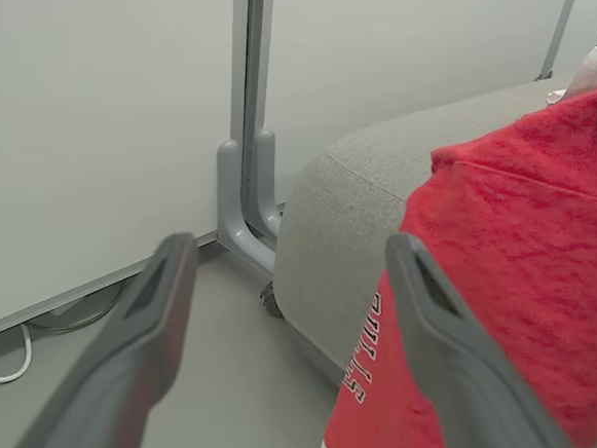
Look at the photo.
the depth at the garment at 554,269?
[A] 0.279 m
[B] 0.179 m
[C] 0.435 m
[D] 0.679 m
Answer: B
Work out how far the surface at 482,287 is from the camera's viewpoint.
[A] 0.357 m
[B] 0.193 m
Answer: B
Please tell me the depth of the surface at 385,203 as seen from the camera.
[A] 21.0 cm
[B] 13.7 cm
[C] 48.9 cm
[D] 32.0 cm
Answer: C
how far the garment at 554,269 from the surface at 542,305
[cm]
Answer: 1.4 cm.
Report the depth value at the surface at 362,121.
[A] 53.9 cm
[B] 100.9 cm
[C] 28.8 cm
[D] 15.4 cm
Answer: B
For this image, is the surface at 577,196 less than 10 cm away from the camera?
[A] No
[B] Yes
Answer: A
